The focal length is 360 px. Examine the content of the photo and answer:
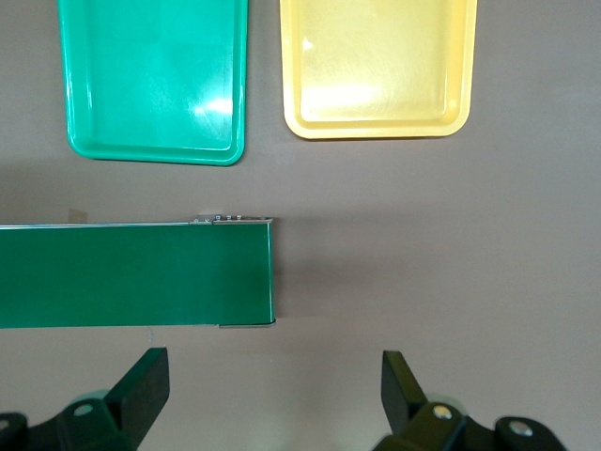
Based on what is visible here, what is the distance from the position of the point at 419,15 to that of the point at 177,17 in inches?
13.54

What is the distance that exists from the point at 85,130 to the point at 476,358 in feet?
2.383

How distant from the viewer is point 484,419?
64.5 cm

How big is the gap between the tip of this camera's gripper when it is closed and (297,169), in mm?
418

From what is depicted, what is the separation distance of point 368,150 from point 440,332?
327 millimetres

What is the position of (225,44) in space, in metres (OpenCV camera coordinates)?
(-0.110, -0.262, 0.518)

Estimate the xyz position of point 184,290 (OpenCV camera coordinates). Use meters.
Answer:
(-0.169, 0.091, 0.518)

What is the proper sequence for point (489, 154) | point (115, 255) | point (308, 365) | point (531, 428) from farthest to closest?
point (308, 365), point (489, 154), point (115, 255), point (531, 428)

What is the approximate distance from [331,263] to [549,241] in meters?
0.354

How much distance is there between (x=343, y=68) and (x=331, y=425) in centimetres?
59.5

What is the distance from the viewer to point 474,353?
2.030 feet

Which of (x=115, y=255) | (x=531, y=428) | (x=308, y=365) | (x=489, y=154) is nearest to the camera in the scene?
(x=531, y=428)

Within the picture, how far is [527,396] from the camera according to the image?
636mm

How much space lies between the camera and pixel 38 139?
54.1 cm

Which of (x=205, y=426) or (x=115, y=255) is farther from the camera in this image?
(x=205, y=426)

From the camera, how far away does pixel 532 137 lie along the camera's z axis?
0.550 metres

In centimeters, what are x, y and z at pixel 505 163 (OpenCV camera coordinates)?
(31.3, -9.8, 55.7)

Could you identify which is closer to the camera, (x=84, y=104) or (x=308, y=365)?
(x=84, y=104)

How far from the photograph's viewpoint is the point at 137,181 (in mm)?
556

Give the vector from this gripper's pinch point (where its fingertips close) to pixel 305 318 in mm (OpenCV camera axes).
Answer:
(15, 92, 438)

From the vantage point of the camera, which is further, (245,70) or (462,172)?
(462,172)

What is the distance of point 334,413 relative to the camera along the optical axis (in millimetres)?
639

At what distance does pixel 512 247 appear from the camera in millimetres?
583

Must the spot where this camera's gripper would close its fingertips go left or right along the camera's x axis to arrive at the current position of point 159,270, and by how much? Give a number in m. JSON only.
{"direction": "left", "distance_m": 0.192}

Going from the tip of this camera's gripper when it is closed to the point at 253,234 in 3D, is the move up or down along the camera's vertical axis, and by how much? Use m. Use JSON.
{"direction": "up", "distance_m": 0.050}

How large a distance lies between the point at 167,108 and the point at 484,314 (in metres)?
0.601

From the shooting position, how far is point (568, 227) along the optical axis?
0.578m
